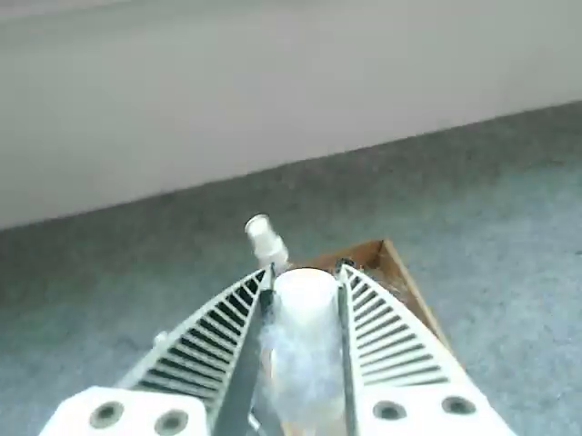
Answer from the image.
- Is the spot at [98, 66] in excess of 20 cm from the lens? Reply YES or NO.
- YES.
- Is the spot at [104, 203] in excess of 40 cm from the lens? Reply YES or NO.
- YES.
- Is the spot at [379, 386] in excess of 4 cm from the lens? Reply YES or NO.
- YES.
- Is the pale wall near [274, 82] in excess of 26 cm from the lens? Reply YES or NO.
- YES.
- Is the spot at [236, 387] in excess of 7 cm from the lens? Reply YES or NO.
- YES.
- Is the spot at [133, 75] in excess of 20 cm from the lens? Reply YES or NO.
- YES.
